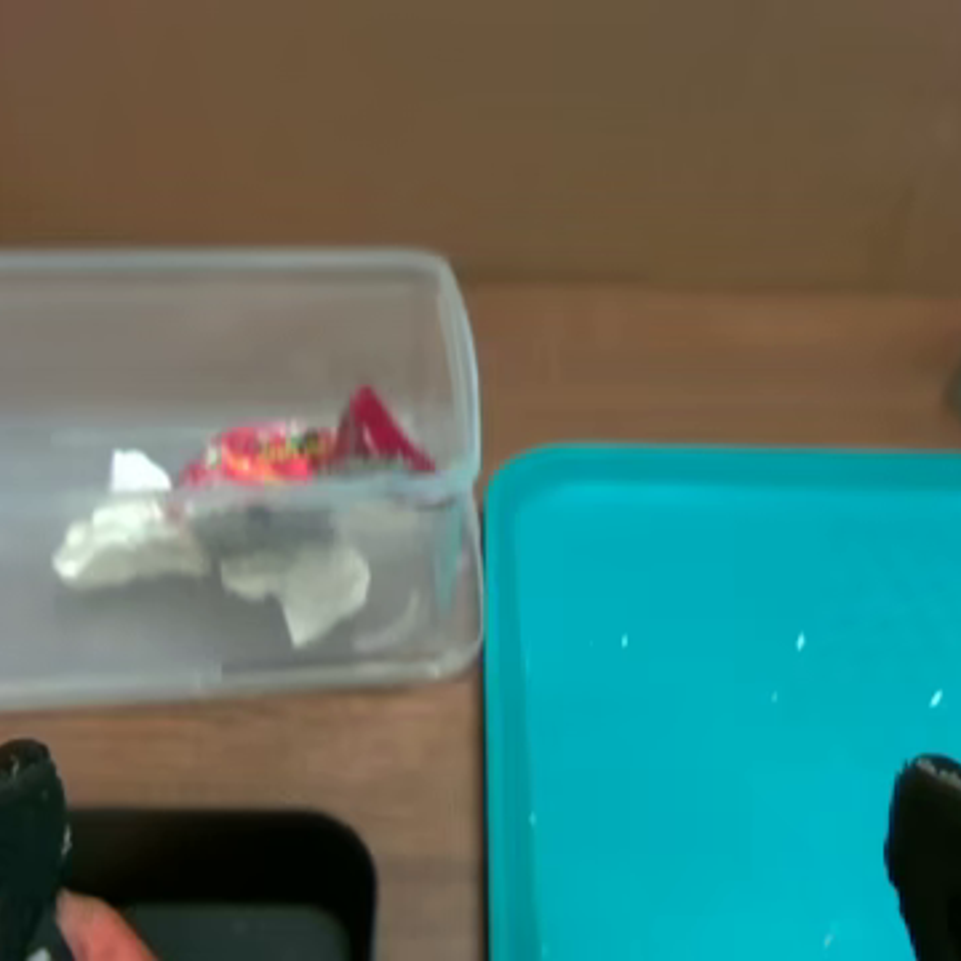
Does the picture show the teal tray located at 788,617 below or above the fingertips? Above.
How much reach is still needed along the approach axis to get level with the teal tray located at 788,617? Roughly 248 mm.
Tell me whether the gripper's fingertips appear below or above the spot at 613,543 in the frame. Below.
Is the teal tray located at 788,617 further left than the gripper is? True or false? False.
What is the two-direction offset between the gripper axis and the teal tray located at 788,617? 137 mm right, 151 mm down.
